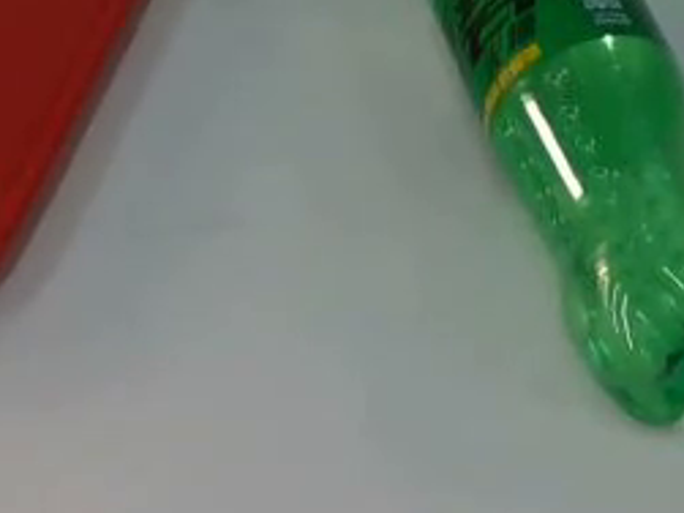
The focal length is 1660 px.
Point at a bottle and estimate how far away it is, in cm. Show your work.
Position in the image: (679, 282)
Opposite edges: (500, 154), (674, 57)
Size in the image = √((674 − 500)² + (154 − 57)²) = 199 px
Real size ≈ 5.7 cm
Distance = focal length × real size / size in the image = 1660 × 5.7 / 199 = 47.5 cm
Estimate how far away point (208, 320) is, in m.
0.480
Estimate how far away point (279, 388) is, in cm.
46.4
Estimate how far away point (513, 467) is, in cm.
44.8
